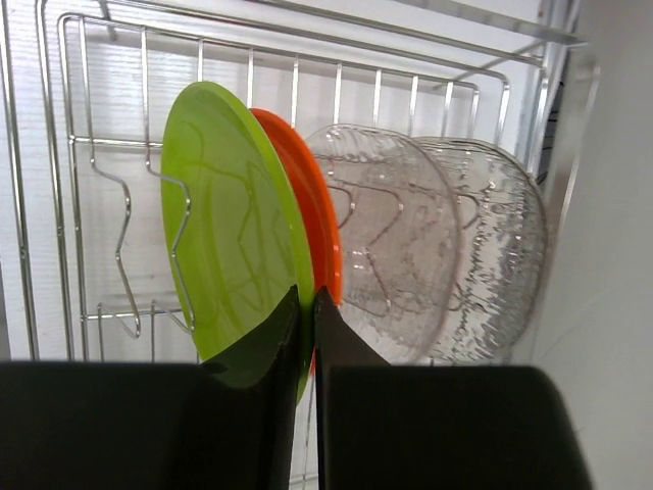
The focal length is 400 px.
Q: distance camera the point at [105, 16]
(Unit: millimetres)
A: About 226 mm.
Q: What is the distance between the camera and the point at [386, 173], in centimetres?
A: About 22.9 cm.
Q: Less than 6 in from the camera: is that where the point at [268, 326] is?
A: Yes.
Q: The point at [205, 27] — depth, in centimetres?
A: About 24.8 cm.
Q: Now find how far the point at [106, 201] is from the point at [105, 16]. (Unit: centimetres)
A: About 10.8 cm.
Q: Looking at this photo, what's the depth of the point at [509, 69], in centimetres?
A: About 34.1 cm.
